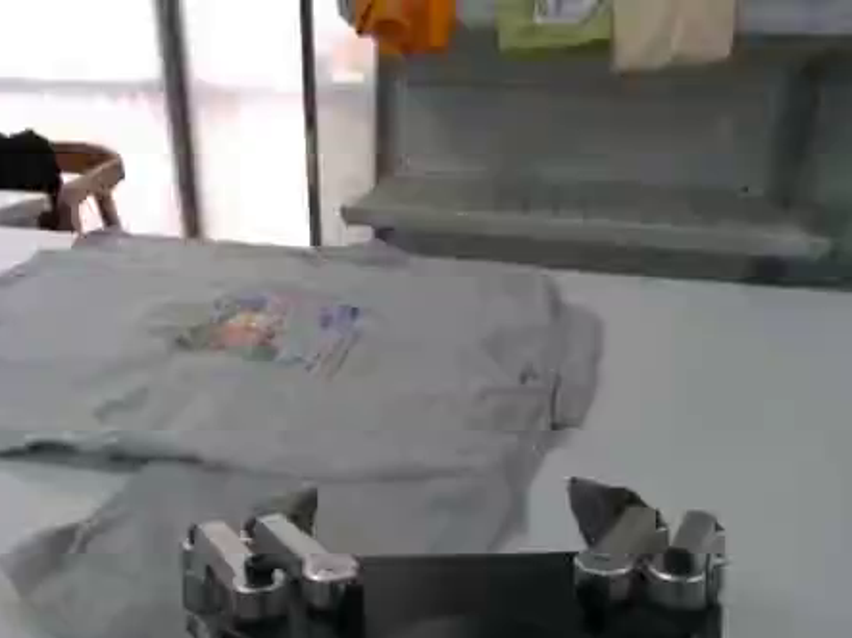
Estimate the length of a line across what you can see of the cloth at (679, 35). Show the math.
True size ≈ 19.4 cm
Endpoints: (612, 35), (733, 35)
Apparent size = 733 - 612 = 121 px
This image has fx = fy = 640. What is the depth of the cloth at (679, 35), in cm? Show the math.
Depth = focal length * true size / apparent size = 640 * 19.4 / 121 = 102.6 cm
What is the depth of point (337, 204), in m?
1.378
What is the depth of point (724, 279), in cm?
150.7
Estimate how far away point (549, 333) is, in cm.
53.3
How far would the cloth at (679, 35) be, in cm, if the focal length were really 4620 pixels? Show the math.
Depth = focal length * true size / apparent size = 4620 * 19.4 / 121 = 740.7 cm
